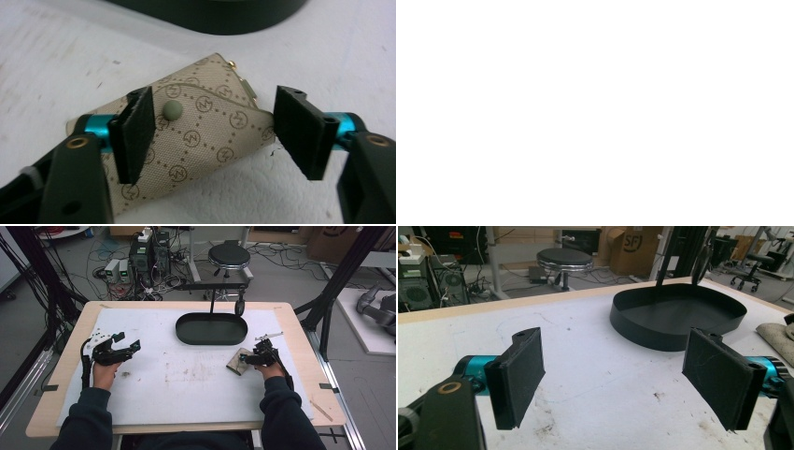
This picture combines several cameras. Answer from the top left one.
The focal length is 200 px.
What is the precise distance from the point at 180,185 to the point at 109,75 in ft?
0.318

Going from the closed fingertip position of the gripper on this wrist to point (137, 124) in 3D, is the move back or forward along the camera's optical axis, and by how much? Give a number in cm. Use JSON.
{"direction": "back", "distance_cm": 3.4}

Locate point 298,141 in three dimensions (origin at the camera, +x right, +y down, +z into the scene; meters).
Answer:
(0.040, 0.012, 0.080)

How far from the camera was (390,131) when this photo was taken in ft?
0.382

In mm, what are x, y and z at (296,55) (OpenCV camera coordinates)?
(68, -39, 140)

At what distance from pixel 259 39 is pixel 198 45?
4.4 centimetres

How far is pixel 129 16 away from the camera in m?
0.166

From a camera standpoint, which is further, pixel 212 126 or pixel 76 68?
pixel 76 68

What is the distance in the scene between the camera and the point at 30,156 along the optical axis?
0.129m

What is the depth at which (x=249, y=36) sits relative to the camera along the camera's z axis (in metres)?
0.149

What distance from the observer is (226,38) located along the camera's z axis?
150 millimetres

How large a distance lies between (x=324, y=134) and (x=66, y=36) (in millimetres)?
190

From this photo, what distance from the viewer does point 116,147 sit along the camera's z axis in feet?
0.229

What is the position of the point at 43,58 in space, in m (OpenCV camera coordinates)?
(-0.120, -0.042, 0.157)

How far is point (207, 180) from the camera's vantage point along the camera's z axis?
0.115 m

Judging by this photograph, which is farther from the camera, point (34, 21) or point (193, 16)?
point (34, 21)

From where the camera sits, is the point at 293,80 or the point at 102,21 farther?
the point at 102,21

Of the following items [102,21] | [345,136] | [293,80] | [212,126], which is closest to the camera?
[345,136]

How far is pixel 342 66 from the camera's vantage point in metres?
0.134

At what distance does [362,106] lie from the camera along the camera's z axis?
0.404 ft

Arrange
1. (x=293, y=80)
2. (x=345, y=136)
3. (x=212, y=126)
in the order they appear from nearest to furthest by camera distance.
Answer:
(x=345, y=136) → (x=212, y=126) → (x=293, y=80)

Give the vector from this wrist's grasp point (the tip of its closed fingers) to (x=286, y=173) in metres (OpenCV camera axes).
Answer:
(0.041, 0.028, 0.001)

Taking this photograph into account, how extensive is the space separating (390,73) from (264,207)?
11.7 cm

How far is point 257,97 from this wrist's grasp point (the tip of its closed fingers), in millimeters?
38

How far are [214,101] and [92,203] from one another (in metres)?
0.064

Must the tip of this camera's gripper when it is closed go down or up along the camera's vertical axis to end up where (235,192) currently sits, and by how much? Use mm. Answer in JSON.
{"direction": "down", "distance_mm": 38}

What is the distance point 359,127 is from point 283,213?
0.059 m
